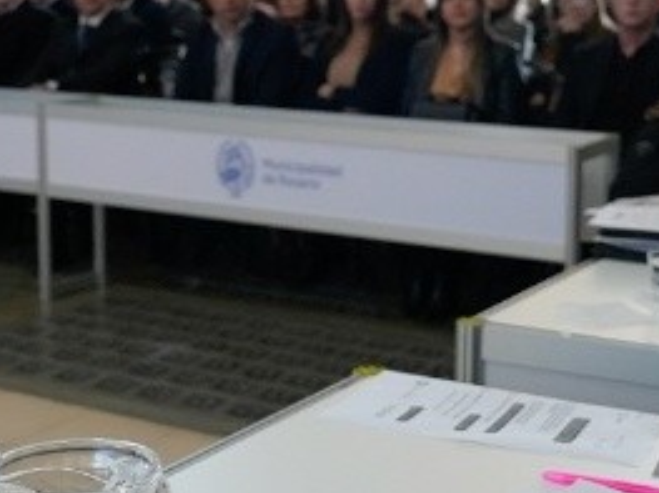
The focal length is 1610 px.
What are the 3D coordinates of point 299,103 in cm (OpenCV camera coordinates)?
(-12, -59, 660)

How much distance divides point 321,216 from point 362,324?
59cm

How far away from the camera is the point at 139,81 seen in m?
7.22

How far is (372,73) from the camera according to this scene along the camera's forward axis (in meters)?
6.31

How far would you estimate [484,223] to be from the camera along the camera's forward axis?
16.3 feet

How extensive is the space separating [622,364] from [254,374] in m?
2.59

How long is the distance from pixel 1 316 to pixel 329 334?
1207 mm

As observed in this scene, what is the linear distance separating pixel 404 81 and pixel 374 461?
4.43m

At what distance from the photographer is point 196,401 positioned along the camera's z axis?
4735 millimetres

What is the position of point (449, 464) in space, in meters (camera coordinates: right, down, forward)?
(0.15, 0.26, 1.94)

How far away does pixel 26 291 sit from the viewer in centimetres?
624

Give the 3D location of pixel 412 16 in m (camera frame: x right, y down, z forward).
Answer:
(0.37, -1.02, 7.09)

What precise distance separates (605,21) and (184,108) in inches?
69.6

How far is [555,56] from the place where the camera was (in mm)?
6656

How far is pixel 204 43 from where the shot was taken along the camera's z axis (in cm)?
685

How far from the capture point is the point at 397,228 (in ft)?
16.9

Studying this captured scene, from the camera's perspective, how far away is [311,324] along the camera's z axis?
573 centimetres

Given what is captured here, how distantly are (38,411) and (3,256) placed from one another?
2.36 m
